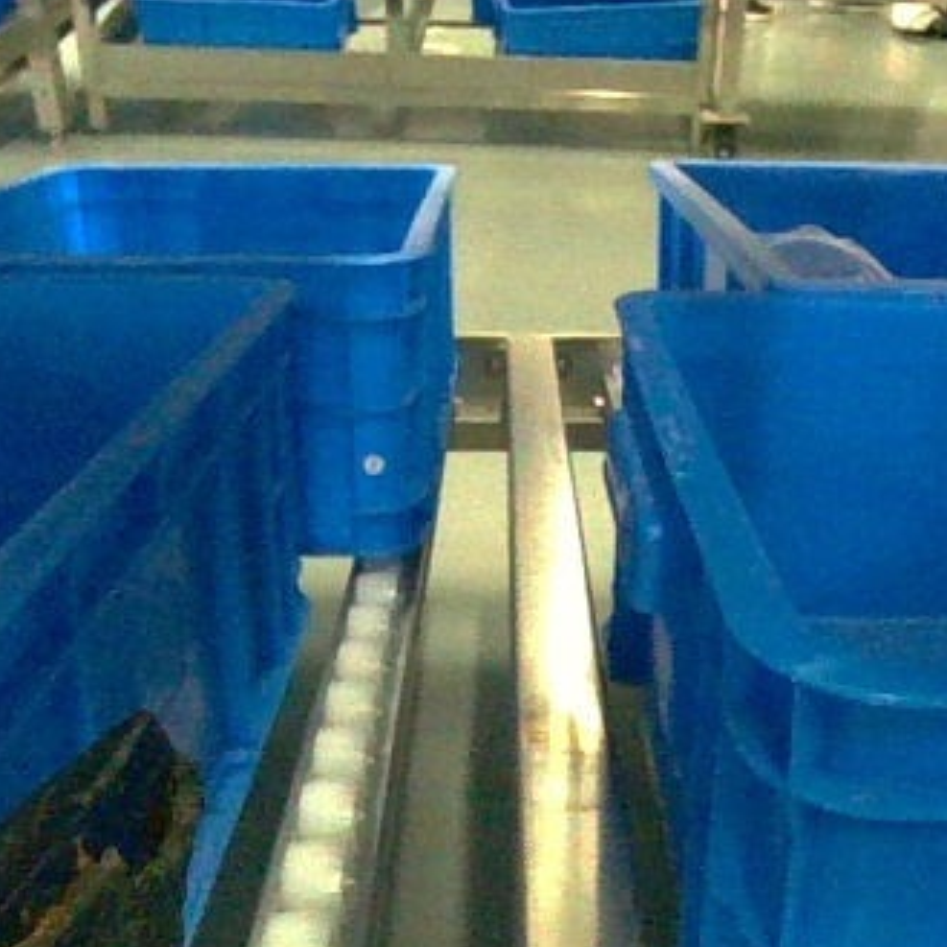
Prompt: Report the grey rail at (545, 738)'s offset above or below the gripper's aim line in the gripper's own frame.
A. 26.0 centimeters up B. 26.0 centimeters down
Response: B

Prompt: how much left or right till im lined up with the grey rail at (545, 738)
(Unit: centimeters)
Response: 1.7 centimeters left

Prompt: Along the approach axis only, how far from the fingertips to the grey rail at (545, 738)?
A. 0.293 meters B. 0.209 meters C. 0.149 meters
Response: A

